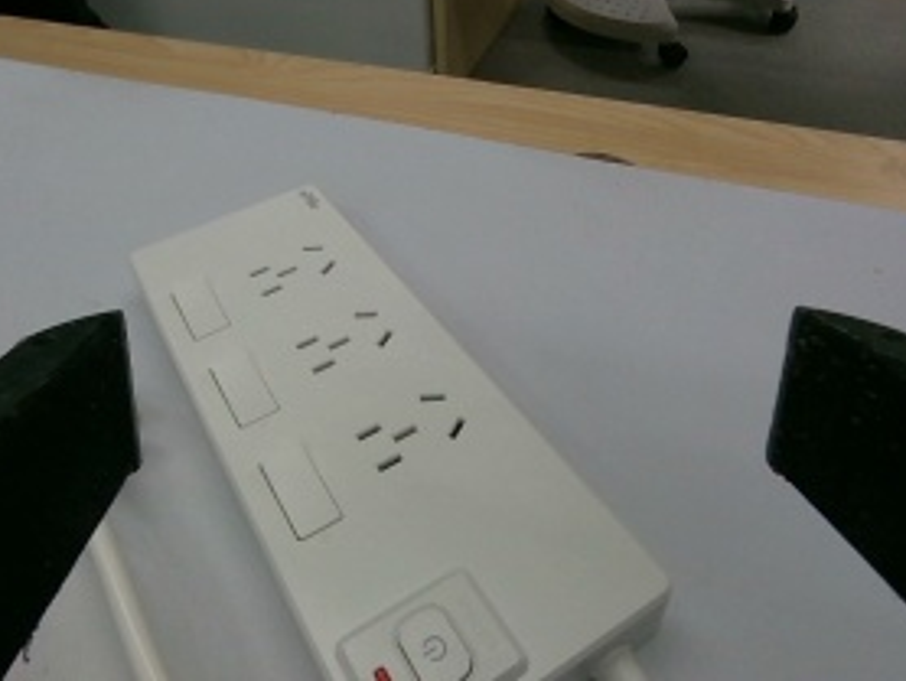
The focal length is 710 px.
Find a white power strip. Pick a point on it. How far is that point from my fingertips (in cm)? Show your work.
Where the fingertips would meet: at (445, 330), depth ≈ 11.2 cm
White power strip: at (461, 565), depth ≈ 18.3 cm
Forward = object depth − fingertip depth = 18.3 − 11.2 = 7.1 cm
Right of the fingertips ≈ 1.0 cm
Down from the fingertips ≈ 6.5 cm
Total distance = √(forward² + right² + down²) = √(7.1² + 1.0² + 6.5²) = 9.7 cm
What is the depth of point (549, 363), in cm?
26.3
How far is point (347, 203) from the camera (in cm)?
34.3
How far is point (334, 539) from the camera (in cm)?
19.2
